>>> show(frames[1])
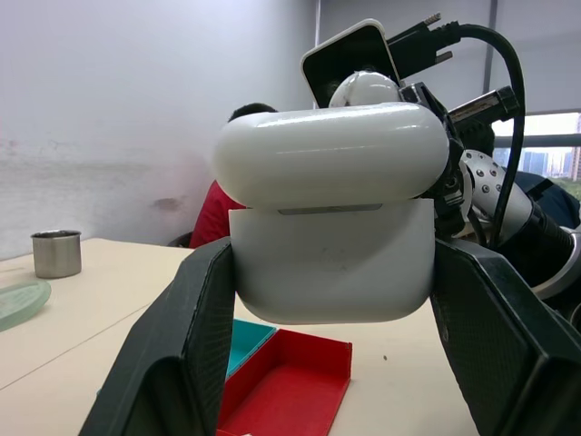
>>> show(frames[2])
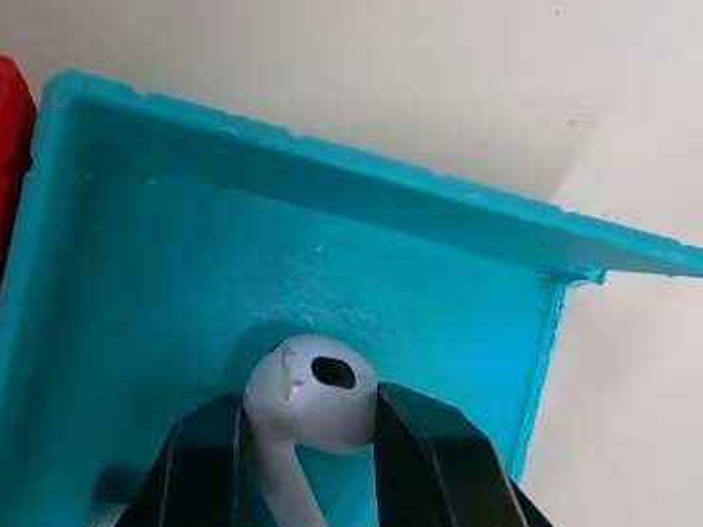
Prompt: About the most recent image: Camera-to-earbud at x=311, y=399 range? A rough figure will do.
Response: From where the picture was taken, the earbud at x=311, y=399 is about 9 centimeters away.

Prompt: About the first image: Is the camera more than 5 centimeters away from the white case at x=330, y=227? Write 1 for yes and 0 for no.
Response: 1

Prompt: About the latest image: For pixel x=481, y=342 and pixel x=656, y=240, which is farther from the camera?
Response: Comparing pixel x=656, y=240 and pixel x=481, y=342, the more distant object is pixel x=481, y=342.

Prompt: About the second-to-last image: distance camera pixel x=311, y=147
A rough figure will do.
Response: Pixel x=311, y=147 has a depth from the camera of 8 centimeters.

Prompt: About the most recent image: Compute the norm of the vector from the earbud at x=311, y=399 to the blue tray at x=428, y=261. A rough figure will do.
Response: As the crow flies, the earbud at x=311, y=399 to the blue tray at x=428, y=261 is 3 centimeters.

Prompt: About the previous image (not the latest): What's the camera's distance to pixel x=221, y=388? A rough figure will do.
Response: The camera is separated from pixel x=221, y=388 by 8 centimeters.

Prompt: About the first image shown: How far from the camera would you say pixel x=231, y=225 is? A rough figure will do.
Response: The estimated depth of pixel x=231, y=225 from the camera is 9 centimeters.

